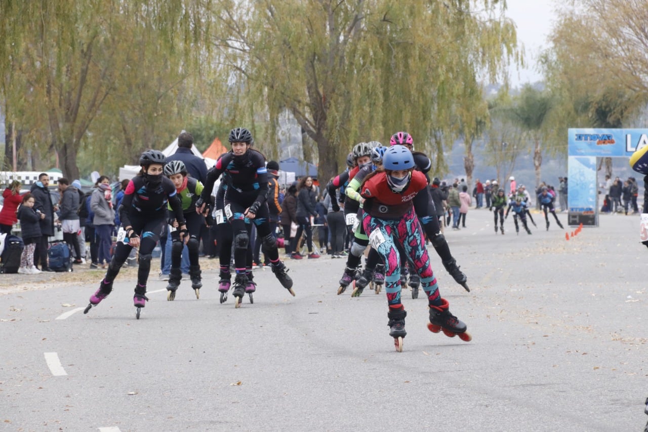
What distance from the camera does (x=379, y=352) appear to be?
9.27 m

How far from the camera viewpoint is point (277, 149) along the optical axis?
1264 inches

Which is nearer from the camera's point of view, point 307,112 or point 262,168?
point 262,168

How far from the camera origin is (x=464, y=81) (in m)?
31.8

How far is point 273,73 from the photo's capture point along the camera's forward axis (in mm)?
29625

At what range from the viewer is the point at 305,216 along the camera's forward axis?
24.7m

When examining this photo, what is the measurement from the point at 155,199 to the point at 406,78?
18.1 meters

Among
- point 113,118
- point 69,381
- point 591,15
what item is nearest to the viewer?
point 69,381

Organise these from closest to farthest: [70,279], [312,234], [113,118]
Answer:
1. [70,279]
2. [312,234]
3. [113,118]

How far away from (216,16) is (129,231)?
738 inches

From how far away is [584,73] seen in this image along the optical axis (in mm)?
57625

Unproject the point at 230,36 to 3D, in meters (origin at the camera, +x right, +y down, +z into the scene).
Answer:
(-2.58, -4.94, 30.91)

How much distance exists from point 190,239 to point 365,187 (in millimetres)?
5539

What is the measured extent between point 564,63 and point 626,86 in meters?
5.30

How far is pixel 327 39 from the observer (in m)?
29.7

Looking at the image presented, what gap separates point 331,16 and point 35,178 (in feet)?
37.6

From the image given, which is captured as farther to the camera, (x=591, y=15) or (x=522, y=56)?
(x=591, y=15)

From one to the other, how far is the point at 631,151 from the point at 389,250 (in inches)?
1297

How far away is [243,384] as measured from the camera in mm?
7789

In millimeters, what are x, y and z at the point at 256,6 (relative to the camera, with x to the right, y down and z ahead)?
(-1815, -5614, 30094)

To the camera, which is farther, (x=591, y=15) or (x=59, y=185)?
(x=591, y=15)

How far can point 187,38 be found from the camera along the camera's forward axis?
61.9 ft

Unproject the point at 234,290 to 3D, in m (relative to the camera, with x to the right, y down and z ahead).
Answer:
(-1.06, 0.89, 13.28)
